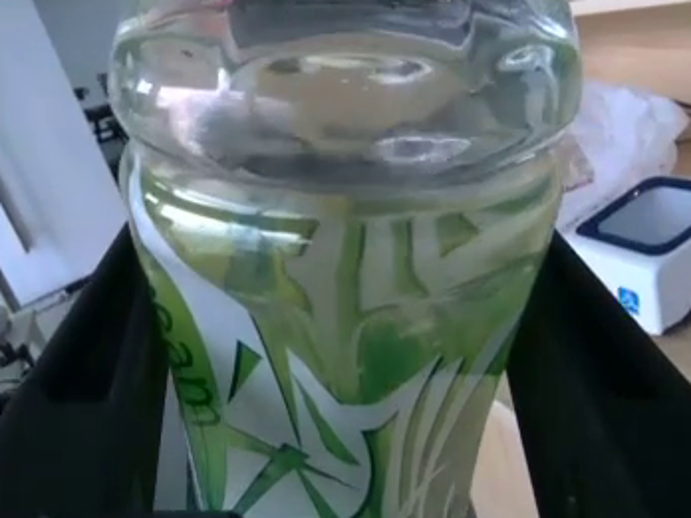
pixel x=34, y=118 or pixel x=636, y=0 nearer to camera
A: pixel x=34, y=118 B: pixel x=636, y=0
B

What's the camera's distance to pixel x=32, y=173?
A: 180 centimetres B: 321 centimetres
B

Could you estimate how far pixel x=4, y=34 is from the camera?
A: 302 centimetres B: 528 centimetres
A

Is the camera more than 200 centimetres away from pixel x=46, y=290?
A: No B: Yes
B

